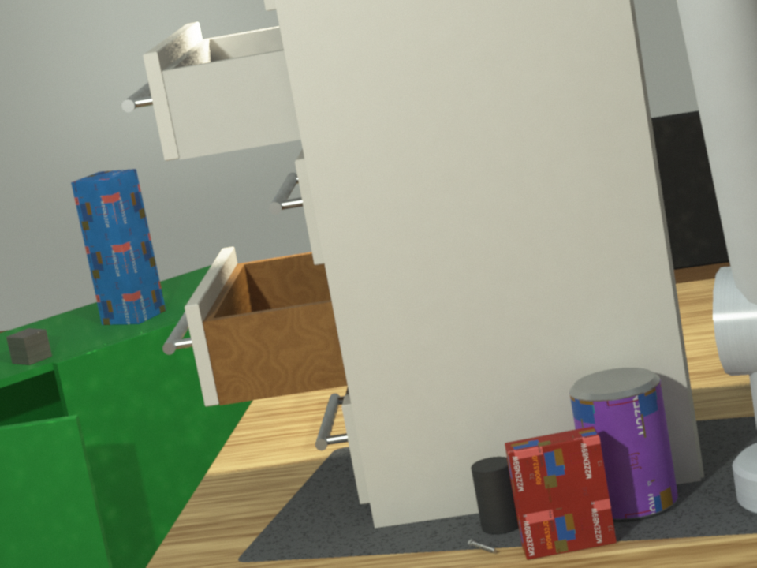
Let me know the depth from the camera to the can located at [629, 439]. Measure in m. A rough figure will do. About 1.6 m
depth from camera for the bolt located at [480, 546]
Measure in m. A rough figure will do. About 1.6 m
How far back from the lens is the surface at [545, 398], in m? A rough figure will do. About 1.7 m
